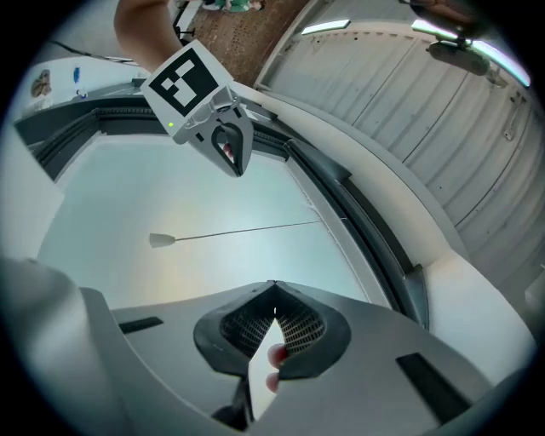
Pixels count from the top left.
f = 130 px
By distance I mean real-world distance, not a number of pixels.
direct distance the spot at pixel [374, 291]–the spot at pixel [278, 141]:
24.9 in
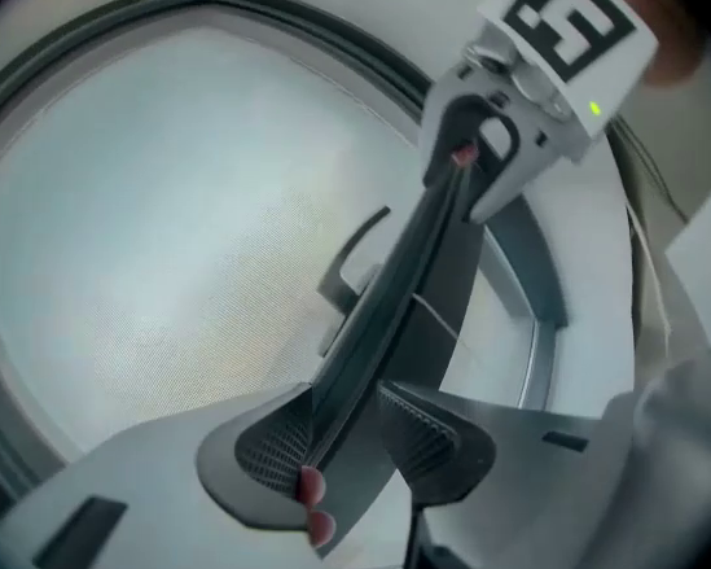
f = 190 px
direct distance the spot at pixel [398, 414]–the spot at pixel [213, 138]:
11.8 in
